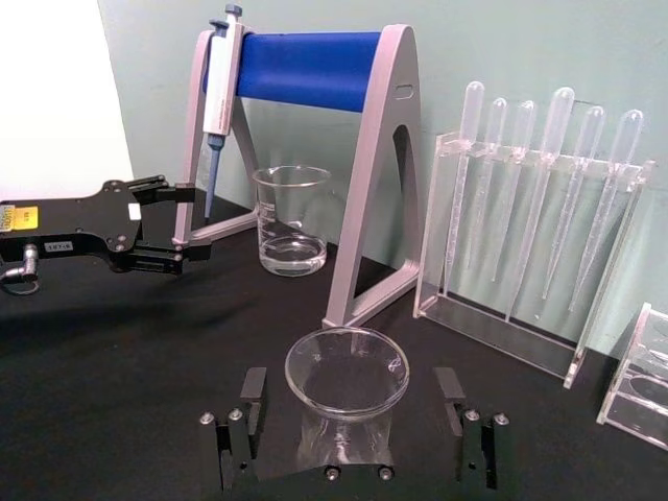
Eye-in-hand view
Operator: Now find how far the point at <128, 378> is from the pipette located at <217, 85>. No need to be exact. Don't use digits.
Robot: twelve inches
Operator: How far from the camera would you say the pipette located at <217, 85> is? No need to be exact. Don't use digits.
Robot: eighteen inches
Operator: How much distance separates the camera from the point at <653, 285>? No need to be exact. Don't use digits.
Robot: thirteen inches
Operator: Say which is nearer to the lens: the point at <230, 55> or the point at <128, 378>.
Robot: the point at <128, 378>
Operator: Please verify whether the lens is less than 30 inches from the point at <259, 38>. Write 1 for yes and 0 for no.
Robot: 1
